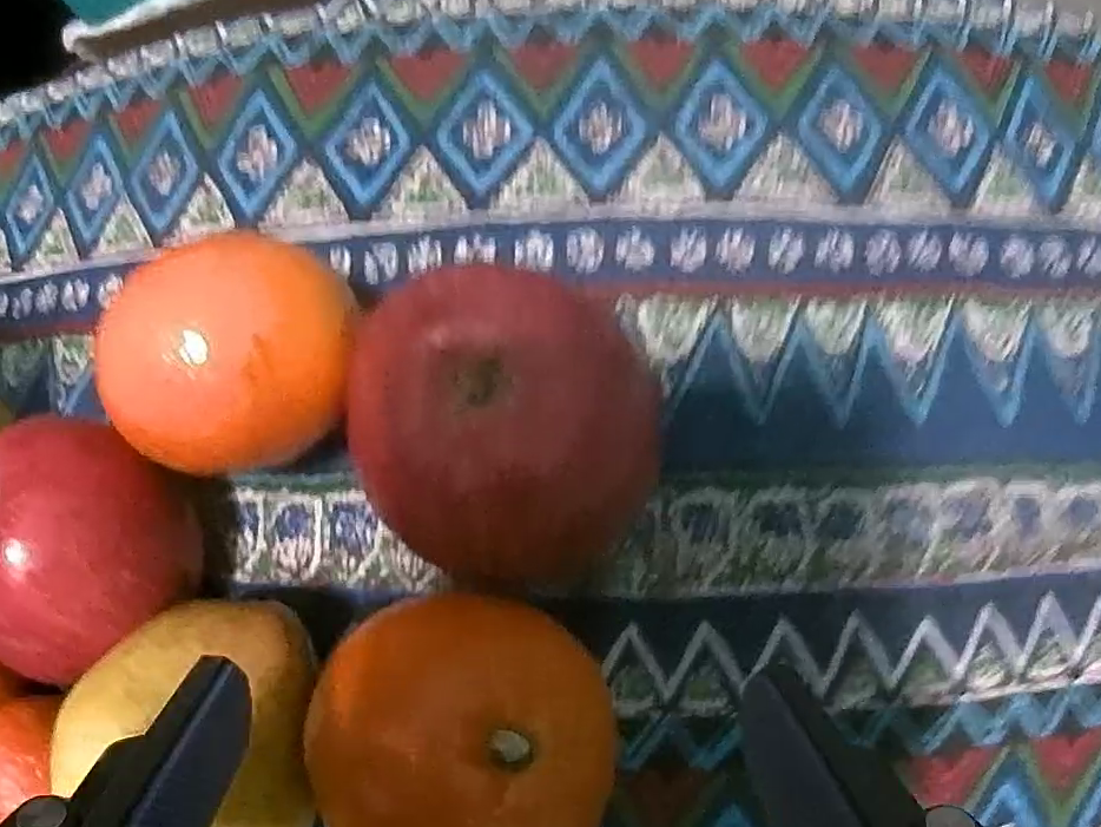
Starting at the orange @ (223, 348) and applying the offset to the fruit @ (459, 727) twice, on which side of the fruit @ (459, 727) do you land, left or right? Answer: Right
To put the orange @ (223, 348) at the image centre by turning the camera, should the camera turn right or left? Answer: Left
For a loop over y counting up from 0 in top-left-origin pixel coordinates, which is reached first, the apple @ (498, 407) or the fruit @ (459, 727)? Answer: The apple
